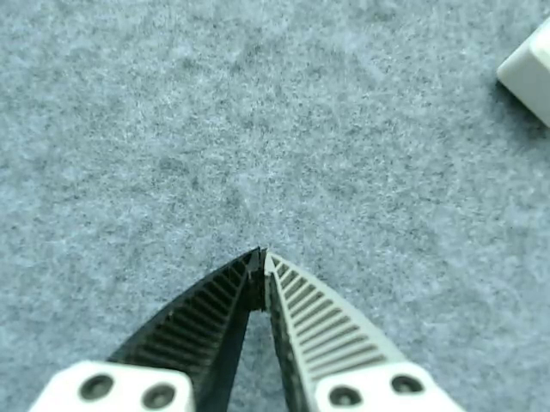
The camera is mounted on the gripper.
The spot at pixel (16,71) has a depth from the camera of 0.135 m.
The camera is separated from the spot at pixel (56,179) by 0.133 m.
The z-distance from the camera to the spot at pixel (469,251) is 0.138 m.
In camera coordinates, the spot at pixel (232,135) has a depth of 0.137 m.
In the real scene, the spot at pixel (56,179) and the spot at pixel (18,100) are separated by 0.031 m, point to point.
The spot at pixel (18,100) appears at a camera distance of 0.134 m.
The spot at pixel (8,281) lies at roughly 0.131 m from the camera.
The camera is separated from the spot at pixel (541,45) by 0.122 m.
